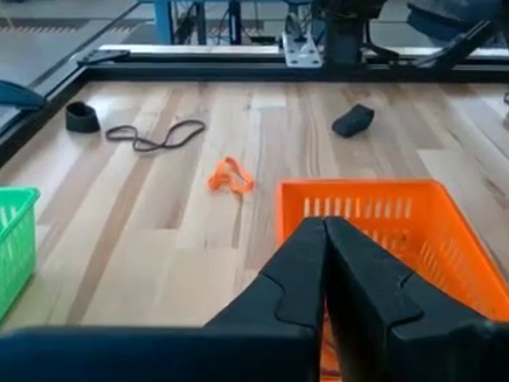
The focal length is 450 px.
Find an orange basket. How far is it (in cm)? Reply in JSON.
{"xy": [402, 211], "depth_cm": 30.6}
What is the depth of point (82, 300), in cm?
27.9
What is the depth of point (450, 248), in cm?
27.0
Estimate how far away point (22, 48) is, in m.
3.69
